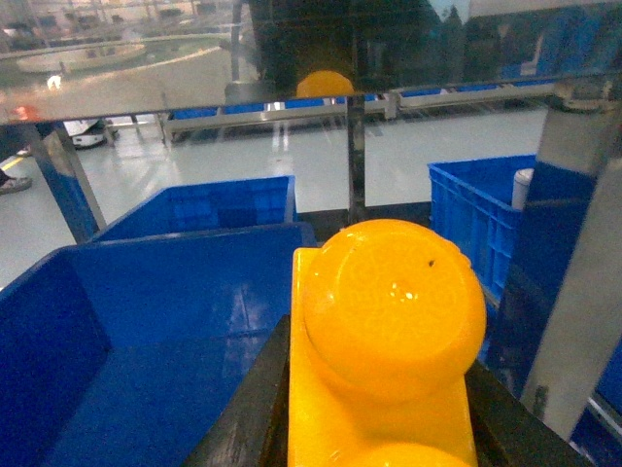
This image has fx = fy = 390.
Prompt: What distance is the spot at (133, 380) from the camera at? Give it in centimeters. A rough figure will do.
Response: Around 53 cm.

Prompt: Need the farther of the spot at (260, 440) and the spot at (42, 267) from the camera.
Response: The spot at (42, 267).

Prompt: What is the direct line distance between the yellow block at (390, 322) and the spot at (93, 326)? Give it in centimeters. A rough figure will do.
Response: Around 62 cm.

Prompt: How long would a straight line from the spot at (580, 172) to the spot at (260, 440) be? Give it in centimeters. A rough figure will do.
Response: Around 15 cm.

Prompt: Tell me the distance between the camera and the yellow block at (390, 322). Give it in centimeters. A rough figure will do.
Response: Around 6 cm.

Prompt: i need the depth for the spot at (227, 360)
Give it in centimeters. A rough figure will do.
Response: Around 54 cm.

